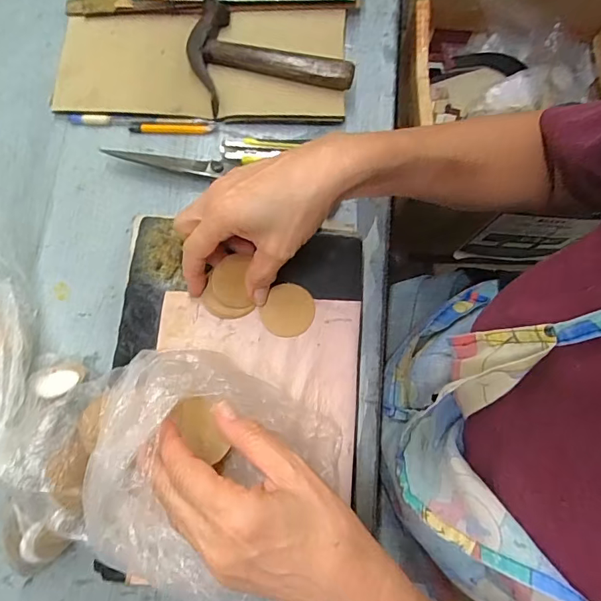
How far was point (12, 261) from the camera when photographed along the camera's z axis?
1.356ft

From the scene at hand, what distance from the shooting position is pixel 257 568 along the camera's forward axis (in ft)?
0.754

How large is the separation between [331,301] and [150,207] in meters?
0.209

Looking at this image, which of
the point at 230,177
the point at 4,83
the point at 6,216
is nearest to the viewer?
the point at 230,177

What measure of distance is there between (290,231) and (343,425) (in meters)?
0.160

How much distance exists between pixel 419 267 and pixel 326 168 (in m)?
0.437

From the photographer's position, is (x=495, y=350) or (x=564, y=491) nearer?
(x=564, y=491)

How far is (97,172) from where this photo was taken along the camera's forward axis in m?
0.452

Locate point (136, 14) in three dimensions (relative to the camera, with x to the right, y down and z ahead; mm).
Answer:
(-178, -309, 490)

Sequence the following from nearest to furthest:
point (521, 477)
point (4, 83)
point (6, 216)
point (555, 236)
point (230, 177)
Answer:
point (521, 477)
point (230, 177)
point (6, 216)
point (4, 83)
point (555, 236)

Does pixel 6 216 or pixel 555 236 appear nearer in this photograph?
pixel 6 216

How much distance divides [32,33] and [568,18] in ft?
2.344

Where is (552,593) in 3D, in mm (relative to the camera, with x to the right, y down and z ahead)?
(131, 153, 235)

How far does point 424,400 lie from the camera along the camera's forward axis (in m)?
0.409

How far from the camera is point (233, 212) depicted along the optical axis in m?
0.315

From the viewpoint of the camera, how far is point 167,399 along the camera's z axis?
260 millimetres

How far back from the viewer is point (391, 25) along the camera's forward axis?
512 millimetres

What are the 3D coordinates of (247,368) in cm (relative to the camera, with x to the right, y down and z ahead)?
(-4.4, 5.6, 36.7)

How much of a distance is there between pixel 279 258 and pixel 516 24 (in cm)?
61.6

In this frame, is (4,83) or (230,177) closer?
(230,177)

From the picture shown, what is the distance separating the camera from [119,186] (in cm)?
45.2

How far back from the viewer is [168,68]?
47.9 cm

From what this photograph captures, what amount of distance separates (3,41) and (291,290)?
1.409 ft
